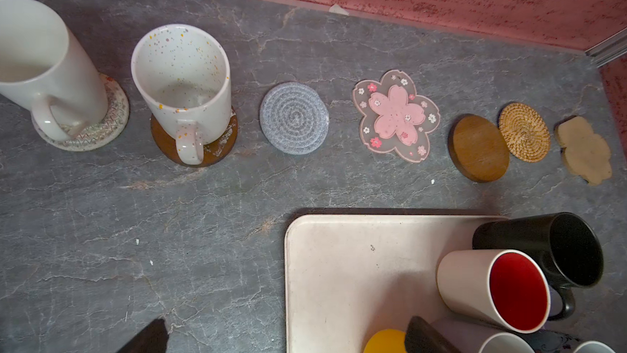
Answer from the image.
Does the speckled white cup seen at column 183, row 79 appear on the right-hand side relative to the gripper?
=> No
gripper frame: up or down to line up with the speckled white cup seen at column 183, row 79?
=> up
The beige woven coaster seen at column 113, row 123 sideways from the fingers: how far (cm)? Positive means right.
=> -21.9
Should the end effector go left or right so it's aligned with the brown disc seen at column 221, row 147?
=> left
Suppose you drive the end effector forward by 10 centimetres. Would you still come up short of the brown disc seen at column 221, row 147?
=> Yes
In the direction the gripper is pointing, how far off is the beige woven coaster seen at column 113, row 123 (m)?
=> 0.251
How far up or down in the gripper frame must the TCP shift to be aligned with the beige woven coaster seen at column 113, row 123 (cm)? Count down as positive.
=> -2.3
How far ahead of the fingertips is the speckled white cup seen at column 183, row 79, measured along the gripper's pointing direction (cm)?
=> 27.0
